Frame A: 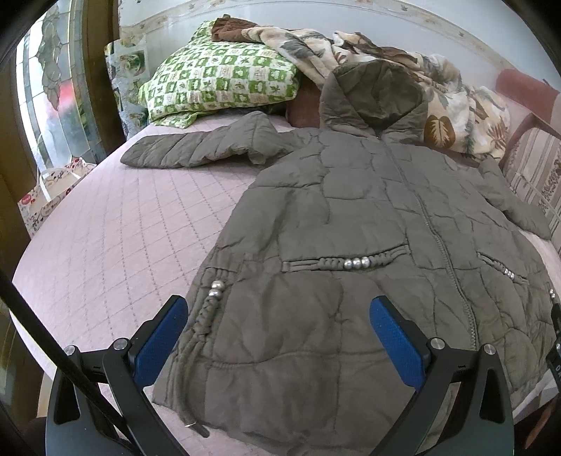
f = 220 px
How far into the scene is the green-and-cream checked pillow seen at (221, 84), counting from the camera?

466 mm

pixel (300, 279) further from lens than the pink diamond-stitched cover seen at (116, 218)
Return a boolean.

false

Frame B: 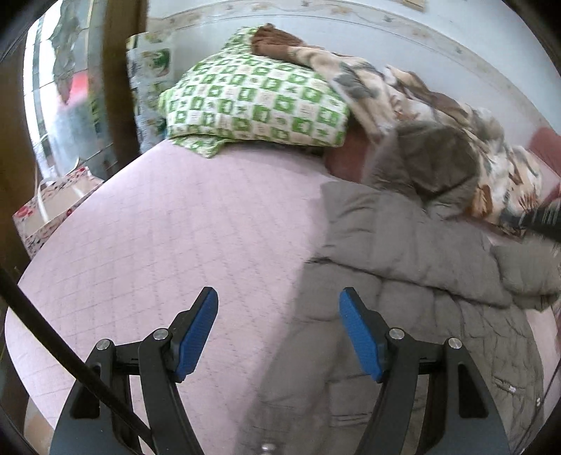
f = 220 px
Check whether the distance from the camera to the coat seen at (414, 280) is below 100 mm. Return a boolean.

false

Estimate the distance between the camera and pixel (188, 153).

516 mm

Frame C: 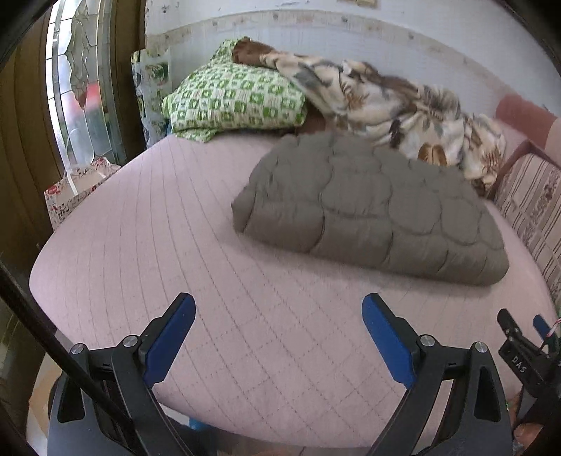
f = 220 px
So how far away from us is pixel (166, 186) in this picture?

461 mm

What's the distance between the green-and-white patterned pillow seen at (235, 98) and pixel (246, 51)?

248 mm

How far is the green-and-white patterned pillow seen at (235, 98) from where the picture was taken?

564 mm

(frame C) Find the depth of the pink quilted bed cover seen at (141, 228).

347 mm

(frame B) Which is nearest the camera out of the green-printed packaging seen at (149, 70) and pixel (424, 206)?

pixel (424, 206)

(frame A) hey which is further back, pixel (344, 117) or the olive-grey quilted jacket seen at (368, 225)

pixel (344, 117)

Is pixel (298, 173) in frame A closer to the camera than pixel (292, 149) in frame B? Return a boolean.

true

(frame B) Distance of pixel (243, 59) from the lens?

441 mm

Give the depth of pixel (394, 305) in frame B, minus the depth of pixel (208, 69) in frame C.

-389 mm

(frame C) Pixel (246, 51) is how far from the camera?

574 mm

